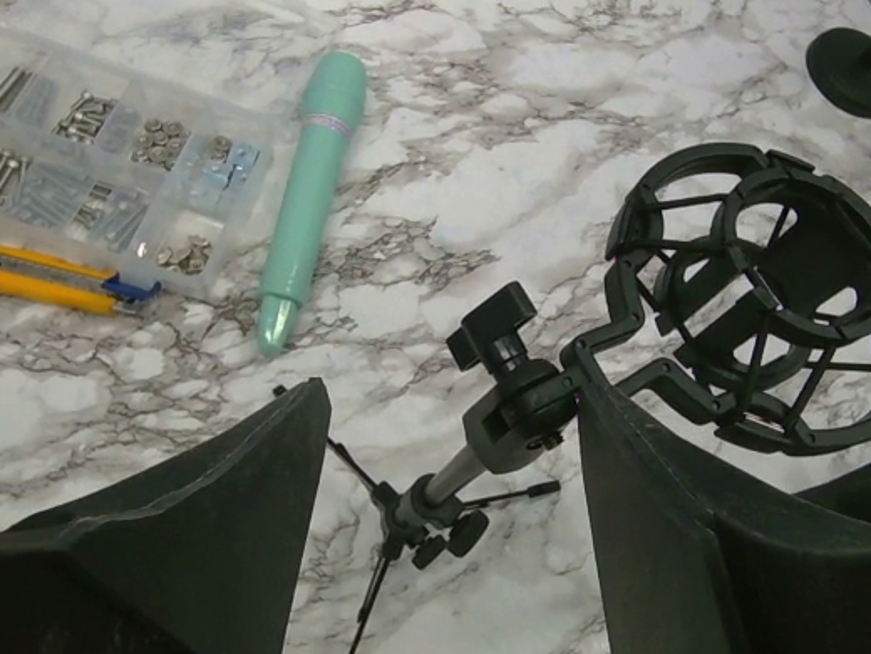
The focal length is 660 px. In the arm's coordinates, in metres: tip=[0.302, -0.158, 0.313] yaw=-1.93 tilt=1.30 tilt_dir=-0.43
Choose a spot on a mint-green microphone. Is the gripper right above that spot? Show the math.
Mint-green microphone: at (334, 96)
Going straight down, the gripper lands at: (362, 535)
Offset right in the image ~ -0.046 m
Offset up in the image ~ 0.299 m
Image right, in the arm's axes = (cos(yaw), sin(yaw)) = (cos(-1.93), sin(-1.93)) = (-0.352, -0.936)
Image up, in the arm's axes = (-sin(yaw), cos(yaw)) = (0.936, -0.352)
Move = offset right * image right + offset up * image up = -0.046 * (-0.352, -0.936) + 0.299 * (0.936, -0.352) = (0.296, -0.062) m
Target = tip + move = (0.302, -0.158) + (0.296, -0.062) = (0.598, -0.220) m
Length of the move = sqrt(0.296**2 + (-0.062)**2) = 0.302 m
Lined up (within 0.02 m)? 0.302 >= 0.02, so no
